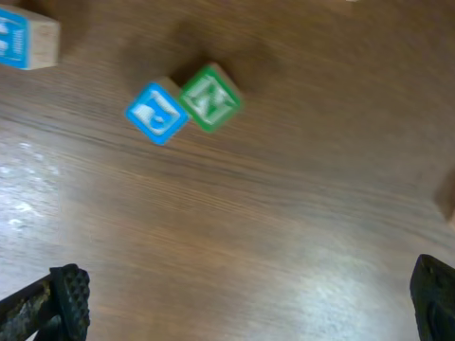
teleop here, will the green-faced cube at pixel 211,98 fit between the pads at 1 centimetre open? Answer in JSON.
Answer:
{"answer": false}
